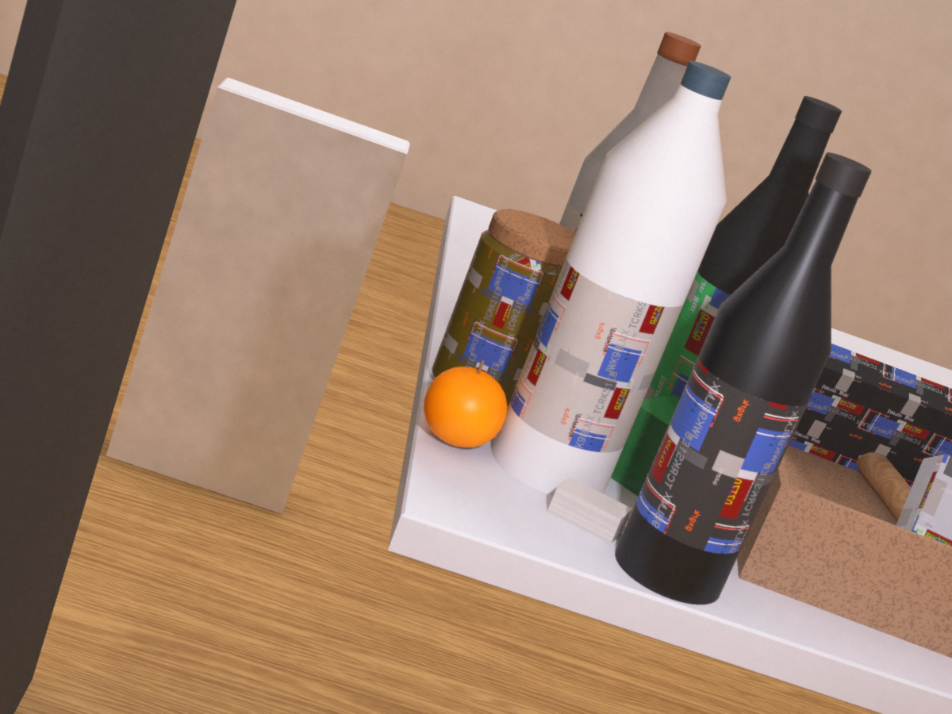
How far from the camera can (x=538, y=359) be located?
1.181 metres

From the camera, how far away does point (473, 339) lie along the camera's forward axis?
127.4 centimetres

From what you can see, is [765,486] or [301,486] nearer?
[765,486]

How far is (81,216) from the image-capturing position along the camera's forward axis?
1277 millimetres

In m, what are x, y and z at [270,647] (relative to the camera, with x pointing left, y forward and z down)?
(0.285, 2.332, 0.402)

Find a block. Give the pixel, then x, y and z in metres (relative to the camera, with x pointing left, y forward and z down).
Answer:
(589, 510), at (-0.078, 1.149, 0.105)

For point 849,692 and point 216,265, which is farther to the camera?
point 216,265

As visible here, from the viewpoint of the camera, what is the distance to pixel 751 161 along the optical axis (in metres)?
4.571

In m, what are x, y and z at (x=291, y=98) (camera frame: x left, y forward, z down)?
(0.489, 4.466, -0.684)

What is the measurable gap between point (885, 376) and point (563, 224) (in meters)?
0.304

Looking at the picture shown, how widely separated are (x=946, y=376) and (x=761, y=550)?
0.781 meters

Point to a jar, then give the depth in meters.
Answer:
[504,296], 1.257 meters

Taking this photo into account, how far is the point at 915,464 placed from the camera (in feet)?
4.713

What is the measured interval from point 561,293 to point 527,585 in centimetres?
20.7

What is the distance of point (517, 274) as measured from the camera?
1.250 meters

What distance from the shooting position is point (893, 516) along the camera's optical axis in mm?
1385

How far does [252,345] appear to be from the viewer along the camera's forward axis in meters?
2.600

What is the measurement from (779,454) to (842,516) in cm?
9.8

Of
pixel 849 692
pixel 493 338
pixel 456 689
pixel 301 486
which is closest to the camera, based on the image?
pixel 849 692
